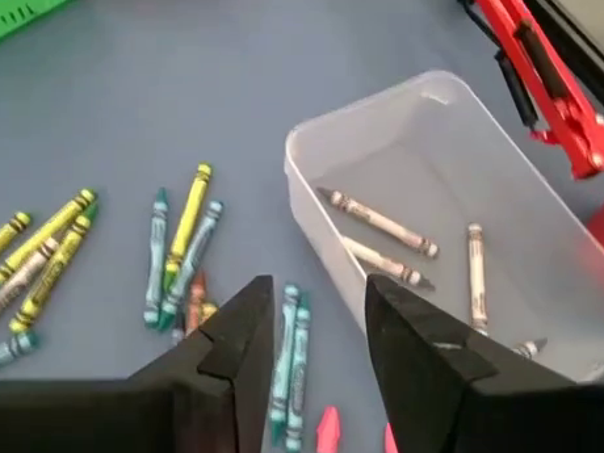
How far does the surface at (587, 171) lie from the point of view of this shot?
Roughly 26.0cm
Let me know the depth of the surface at (4, 124).
Roughly 29.3cm
Which object has the greater depth, the surface at (30, 88) or the surface at (101, 331)?
The surface at (30, 88)
Which lies at the greater depth: the surface at (177, 254) or the surface at (347, 84)?
The surface at (347, 84)
Depth reading at the surface at (45, 130)?
Roughly 29.4cm
